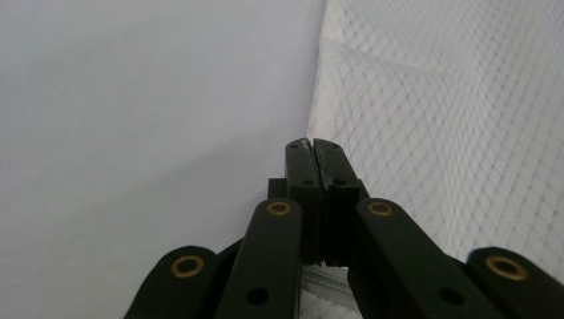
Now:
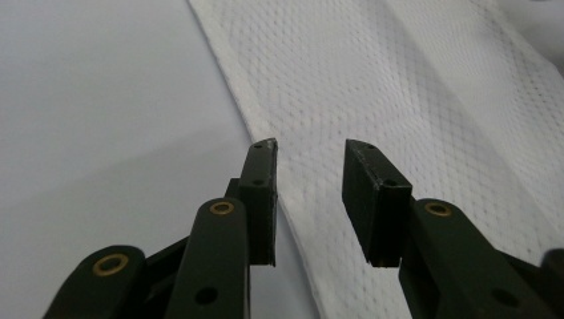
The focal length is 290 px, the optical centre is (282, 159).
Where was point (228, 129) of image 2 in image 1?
hidden
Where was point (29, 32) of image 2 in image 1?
[88, 128]
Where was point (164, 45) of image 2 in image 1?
[235, 115]
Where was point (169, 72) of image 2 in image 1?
[247, 149]
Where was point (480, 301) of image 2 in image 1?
on the gripper
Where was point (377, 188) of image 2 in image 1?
on the gripper
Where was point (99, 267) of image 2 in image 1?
on the gripper
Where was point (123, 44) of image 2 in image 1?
[190, 122]
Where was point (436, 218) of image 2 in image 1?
on the gripper
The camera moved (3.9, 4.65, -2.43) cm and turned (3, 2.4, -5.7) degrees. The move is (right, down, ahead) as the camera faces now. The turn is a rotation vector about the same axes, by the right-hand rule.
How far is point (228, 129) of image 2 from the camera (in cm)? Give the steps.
Same point in image 1: hidden, so can't triangulate
Depth by eye ≈ 15.0 cm
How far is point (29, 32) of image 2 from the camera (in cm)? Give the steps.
Same point in image 1: (88, 128)
Lens distortion: small
Without the rotation = (88, 128) rotated by (-3, -2.4, 5.7) degrees = (75, 122)
Disparity in y = 122 − 32 = 90 px
Pixels from centre = 122 − 159 = -37 px
Depth = (focal length × move down − pixels from centre × move ahead) ÷ disparity = (290 × 4.65 − (-37) × (-2.43)) ÷ 90 = (1348.5 − 89.91) ÷ 90 = 1258.59 ÷ 90 = 14.0 cm
